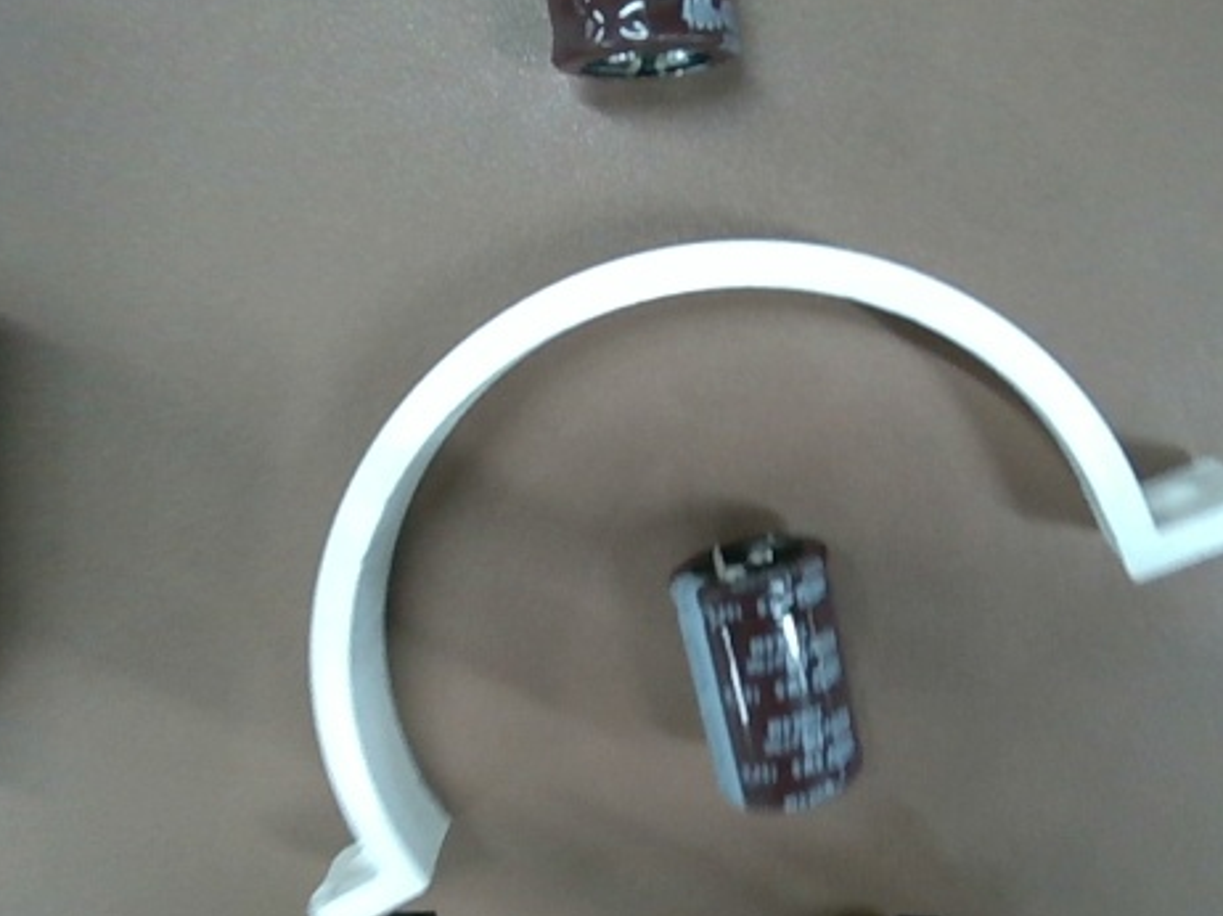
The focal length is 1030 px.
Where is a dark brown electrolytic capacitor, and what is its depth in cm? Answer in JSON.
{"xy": [628, 17], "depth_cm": 15.1}
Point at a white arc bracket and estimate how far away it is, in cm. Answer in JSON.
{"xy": [1176, 520], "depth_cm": 18.6}
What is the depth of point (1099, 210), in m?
0.186
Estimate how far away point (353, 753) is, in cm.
19.2
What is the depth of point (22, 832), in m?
0.222
